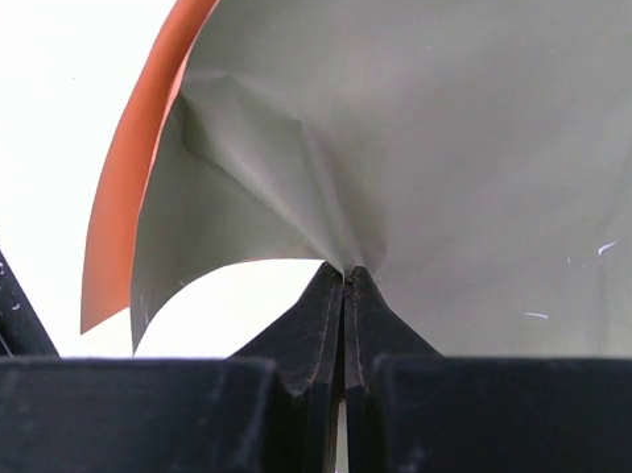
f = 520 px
(1) How much distance separates the camera from pixel 107,123?
Solution: Roughly 9.1 inches.
(2) How much distance separates the camera from pixel 484,78?
Solution: Roughly 8.0 inches.
(3) How much distance separates the camera from pixel 462,257?
Solution: Roughly 8.9 inches.
(4) How much distance separates the camera from pixel 296,268?
Solution: Roughly 9.4 inches.
